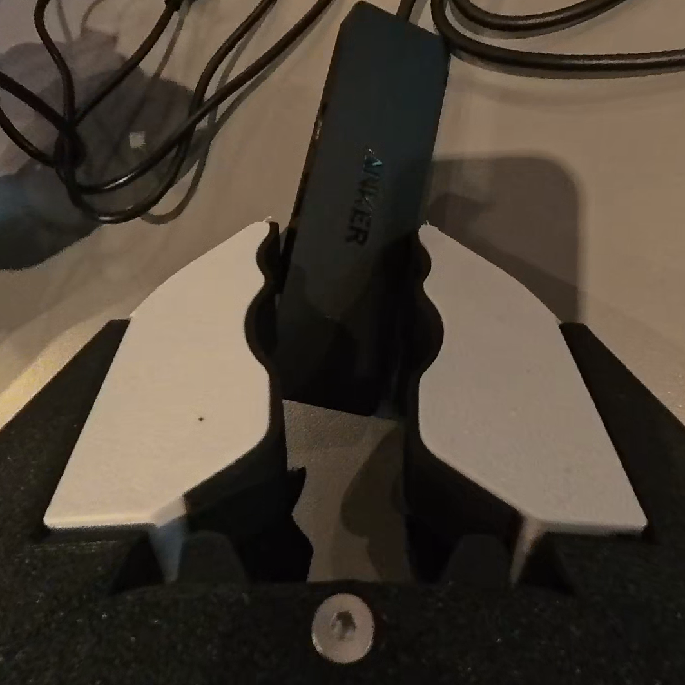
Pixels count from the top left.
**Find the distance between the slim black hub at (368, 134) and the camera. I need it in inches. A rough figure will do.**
About 5 inches

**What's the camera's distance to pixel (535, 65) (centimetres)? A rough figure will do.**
About 13 centimetres

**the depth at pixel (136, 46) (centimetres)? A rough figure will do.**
About 20 centimetres

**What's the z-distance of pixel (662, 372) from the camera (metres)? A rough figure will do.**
About 0.12 metres

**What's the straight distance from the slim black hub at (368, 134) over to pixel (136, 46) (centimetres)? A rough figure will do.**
About 14 centimetres

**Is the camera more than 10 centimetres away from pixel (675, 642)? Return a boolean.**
False

